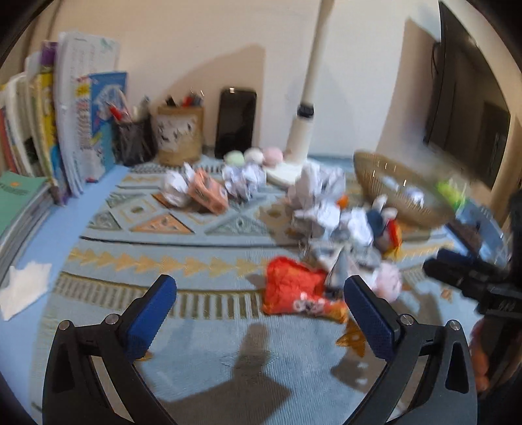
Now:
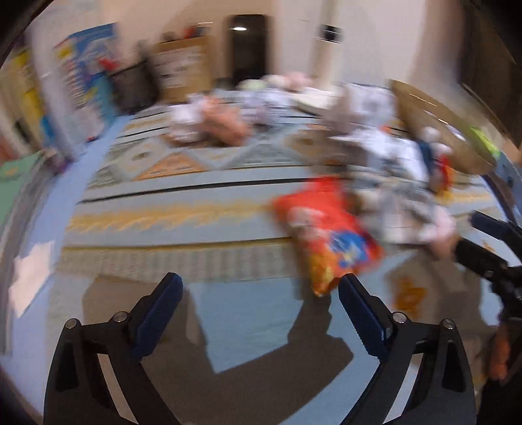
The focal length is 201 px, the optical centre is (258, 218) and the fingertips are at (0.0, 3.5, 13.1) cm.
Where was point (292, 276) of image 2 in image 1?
[259, 319]
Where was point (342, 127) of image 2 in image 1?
[304, 203]
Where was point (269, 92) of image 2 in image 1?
[248, 166]
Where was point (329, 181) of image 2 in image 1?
[289, 249]
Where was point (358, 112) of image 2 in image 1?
[315, 193]
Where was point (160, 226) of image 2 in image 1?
[151, 272]
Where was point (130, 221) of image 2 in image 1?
[126, 264]
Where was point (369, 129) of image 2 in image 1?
[323, 205]
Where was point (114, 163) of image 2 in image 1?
[113, 210]
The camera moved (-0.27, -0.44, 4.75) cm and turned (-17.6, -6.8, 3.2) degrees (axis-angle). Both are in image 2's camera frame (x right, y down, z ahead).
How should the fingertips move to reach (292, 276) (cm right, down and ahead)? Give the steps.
In image 1: (259, 319)
Lens distortion: too large to triangulate
Depth by eye: about 13.1 cm
Right of the camera: about 2.3 cm
Down from the camera: about 4.0 cm
From the fingertips = (right, down, depth) - fingertips = (2.3, 4.0, 13.1) - (0.0, 3.5, 13.1) = (2.3, 0.5, 0.0) cm
If I closed now, would that point be between the fingertips? maybe
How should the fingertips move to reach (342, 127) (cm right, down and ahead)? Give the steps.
In image 1: (304, 203)
Lens distortion: too large to triangulate
Depth by eye: about 15.9 cm
Right of the camera: about 7.7 cm
Down from the camera: about -8.3 cm
From the fingertips = (right, down, depth) - fingertips = (7.7, -8.3, 15.9) - (0.0, 3.5, 13.1) = (7.7, -11.8, 2.8) cm
If I closed now, would that point be between the fingertips? no
